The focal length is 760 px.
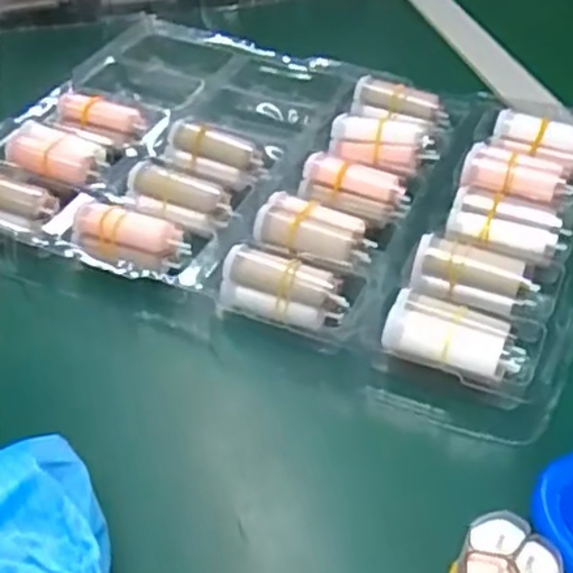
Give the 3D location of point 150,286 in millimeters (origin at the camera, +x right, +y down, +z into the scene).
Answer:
(-80, 0, 451)

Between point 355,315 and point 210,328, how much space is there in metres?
0.086

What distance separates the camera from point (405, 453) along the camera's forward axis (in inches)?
14.86

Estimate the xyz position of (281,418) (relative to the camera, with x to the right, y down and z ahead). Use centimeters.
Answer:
(-0.2, 6.8, 39.1)

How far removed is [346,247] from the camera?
0.456m

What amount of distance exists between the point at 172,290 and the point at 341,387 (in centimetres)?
11.7

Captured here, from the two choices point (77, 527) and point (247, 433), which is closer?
point (77, 527)

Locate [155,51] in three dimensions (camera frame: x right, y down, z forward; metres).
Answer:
(-0.112, -0.201, 0.659)

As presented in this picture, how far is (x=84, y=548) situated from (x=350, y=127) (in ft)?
1.137

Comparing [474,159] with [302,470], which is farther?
[474,159]

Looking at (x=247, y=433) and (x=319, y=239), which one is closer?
(x=247, y=433)

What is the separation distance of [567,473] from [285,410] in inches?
5.49

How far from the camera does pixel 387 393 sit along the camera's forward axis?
402 millimetres

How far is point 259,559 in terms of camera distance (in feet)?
1.130

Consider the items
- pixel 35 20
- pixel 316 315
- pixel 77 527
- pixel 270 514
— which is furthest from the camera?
pixel 35 20

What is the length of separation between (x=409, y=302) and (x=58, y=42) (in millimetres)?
508

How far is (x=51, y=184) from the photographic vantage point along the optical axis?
0.510 metres

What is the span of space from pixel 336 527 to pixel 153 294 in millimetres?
177

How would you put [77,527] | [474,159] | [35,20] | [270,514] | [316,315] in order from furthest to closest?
[35,20] > [474,159] > [316,315] > [270,514] > [77,527]

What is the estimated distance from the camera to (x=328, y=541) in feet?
1.152

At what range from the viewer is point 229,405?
0.401 m

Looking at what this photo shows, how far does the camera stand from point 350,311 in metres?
0.425

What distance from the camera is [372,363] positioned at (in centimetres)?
41.6
